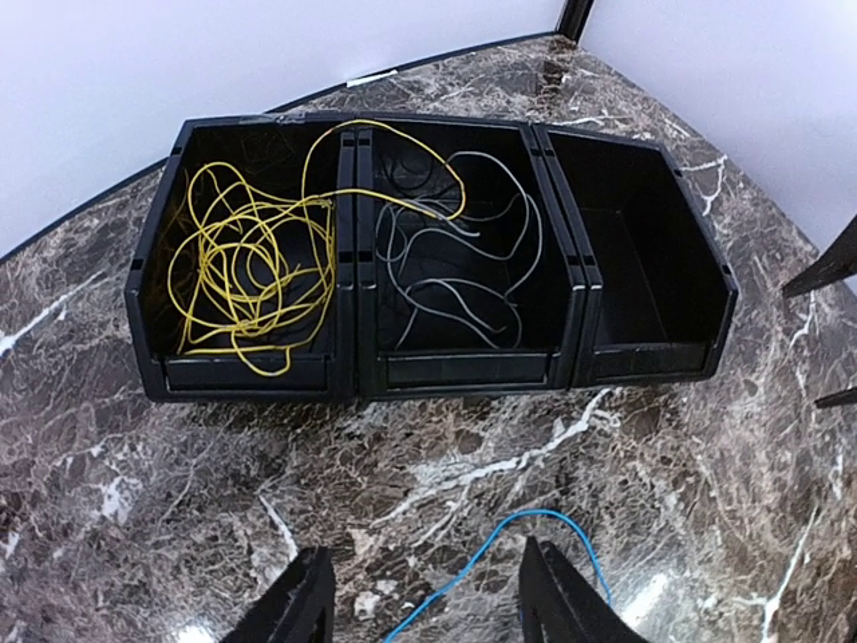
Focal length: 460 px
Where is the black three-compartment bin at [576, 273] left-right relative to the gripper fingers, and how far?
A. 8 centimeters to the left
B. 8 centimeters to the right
B
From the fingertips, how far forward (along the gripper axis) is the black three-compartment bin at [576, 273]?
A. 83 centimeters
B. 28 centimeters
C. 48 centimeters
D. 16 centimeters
D
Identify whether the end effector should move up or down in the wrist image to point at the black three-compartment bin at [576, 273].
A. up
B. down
A
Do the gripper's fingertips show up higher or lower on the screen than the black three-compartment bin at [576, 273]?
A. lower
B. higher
A
